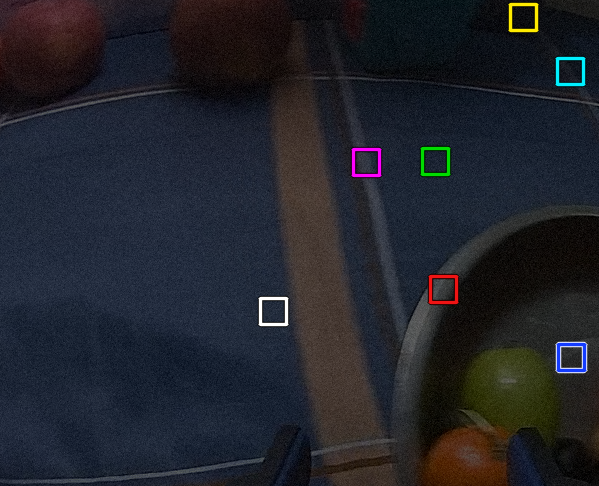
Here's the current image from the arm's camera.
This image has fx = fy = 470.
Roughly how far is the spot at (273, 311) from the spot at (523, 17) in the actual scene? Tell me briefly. My estimate is 0.348 m.
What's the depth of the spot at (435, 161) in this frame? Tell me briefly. 0.257 m from the camera.
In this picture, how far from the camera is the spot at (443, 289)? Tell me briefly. 0.177 m or so.
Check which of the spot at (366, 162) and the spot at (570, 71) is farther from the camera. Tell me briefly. The spot at (570, 71) is more distant.
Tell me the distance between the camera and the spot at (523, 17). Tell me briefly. Roughly 0.355 m from the viewpoint.
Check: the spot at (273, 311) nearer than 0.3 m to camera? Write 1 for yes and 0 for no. 1
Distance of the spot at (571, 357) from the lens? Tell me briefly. The spot at (571, 357) sits about 0.195 m away.
